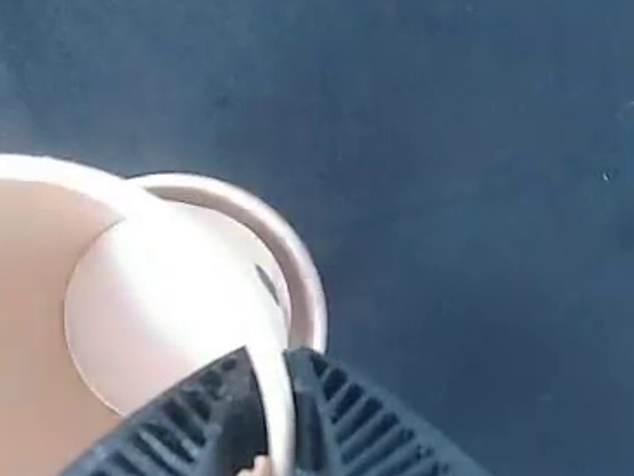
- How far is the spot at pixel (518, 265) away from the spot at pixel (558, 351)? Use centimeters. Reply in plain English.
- Straight-line distance, the spot at pixel (518, 265) to the spot at pixel (558, 351): 3.5cm.
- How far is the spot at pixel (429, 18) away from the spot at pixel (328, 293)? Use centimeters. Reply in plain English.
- Straight-line distance, the spot at pixel (429, 18) to the spot at pixel (328, 293): 10.8cm.
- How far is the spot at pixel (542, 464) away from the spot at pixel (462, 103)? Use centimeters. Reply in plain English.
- Straight-line distance, the spot at pixel (542, 464) to the spot at pixel (462, 103): 13.6cm.
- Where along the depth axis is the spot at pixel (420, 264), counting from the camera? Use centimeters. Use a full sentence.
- The camera is separated from the spot at pixel (420, 264) by 29.0cm.
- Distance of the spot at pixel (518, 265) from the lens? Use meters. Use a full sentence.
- The spot at pixel (518, 265) sits 0.291m from the camera.
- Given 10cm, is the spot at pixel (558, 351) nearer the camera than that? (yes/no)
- No
